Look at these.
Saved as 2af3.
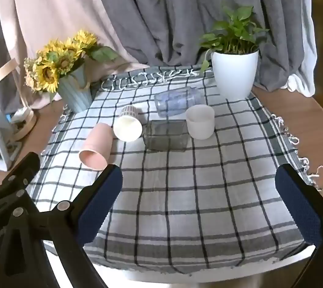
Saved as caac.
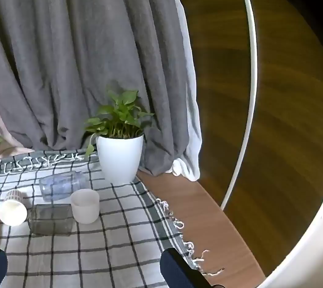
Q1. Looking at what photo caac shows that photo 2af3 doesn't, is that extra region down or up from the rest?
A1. up

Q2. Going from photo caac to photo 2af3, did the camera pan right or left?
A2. left

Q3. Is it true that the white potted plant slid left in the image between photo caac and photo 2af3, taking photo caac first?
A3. no

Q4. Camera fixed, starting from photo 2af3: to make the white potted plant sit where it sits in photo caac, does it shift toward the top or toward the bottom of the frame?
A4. toward the bottom

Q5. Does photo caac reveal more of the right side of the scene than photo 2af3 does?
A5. yes

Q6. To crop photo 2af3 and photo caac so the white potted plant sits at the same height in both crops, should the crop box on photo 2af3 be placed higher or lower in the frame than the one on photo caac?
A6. higher

